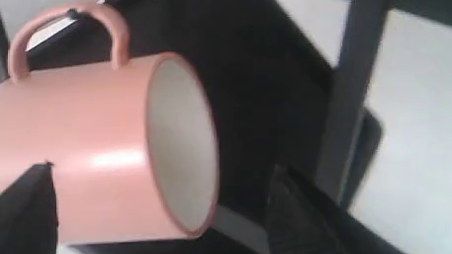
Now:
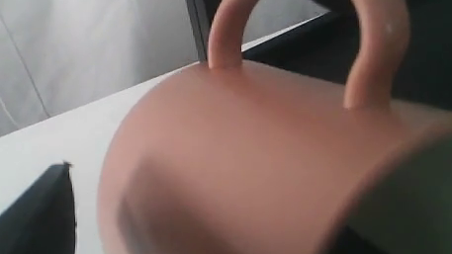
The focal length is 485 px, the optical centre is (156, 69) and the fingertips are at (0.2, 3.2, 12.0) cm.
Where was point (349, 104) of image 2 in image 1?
[115, 68]
